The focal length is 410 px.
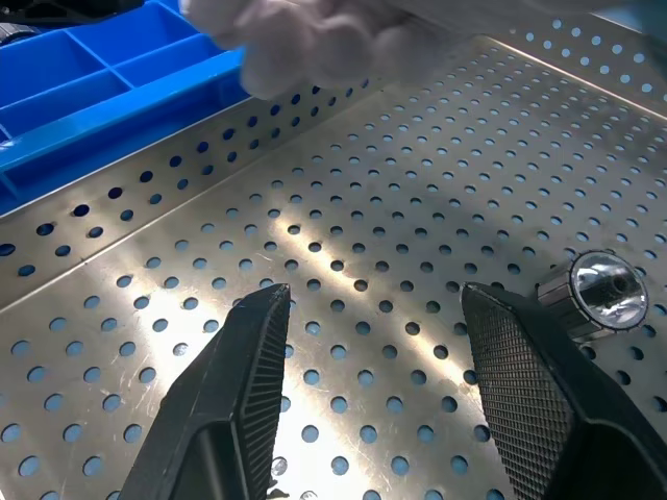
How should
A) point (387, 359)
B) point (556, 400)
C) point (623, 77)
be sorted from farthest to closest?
point (623, 77) > point (387, 359) > point (556, 400)

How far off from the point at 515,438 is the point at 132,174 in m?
0.226

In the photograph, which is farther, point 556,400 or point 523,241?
point 523,241

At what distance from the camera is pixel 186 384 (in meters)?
0.069

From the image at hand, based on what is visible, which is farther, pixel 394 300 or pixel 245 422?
pixel 394 300

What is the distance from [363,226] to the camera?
26.8 centimetres

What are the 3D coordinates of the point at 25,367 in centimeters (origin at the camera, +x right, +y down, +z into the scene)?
(-15.2, 5.8, 20.3)

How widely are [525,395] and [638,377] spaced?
7.77 inches

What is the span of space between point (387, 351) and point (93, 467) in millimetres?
149

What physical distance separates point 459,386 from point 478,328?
0.130 m

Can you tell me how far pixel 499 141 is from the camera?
1.079ft

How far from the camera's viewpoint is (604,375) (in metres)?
0.066

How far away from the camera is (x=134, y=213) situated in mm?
244

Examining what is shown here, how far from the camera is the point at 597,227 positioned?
0.281m

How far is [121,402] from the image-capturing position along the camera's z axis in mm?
198

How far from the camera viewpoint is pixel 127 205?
9.39 inches

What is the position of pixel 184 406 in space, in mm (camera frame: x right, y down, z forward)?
(-22, 24, 64)

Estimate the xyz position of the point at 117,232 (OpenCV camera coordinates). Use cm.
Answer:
(-12.6, -1.1, 24.3)

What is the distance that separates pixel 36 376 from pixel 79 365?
2.0 centimetres

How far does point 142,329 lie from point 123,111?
0.120m

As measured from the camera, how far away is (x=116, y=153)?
0.240 meters

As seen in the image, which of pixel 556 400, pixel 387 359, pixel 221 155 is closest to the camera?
pixel 556 400

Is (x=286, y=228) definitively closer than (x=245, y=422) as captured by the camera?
No
